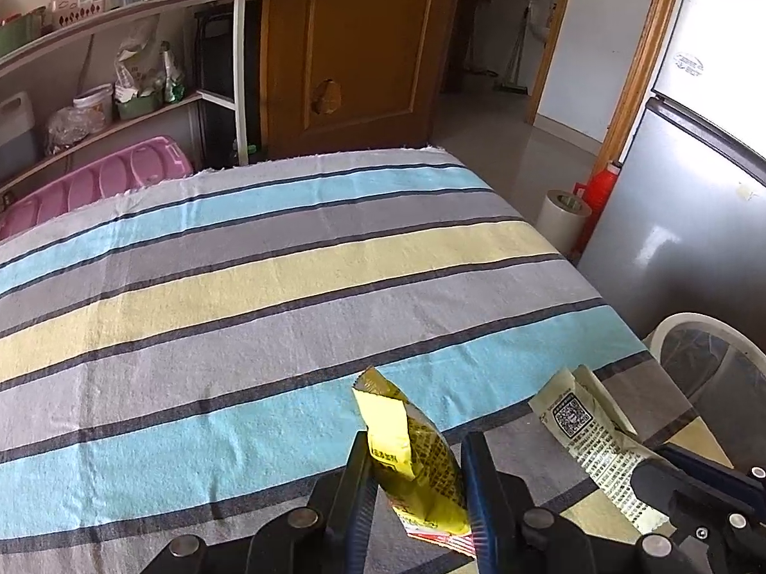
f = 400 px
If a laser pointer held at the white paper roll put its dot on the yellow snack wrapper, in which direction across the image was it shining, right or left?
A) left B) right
A)
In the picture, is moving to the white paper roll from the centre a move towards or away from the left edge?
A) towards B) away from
B)
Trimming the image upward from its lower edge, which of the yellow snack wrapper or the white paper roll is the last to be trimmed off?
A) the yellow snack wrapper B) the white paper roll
B)
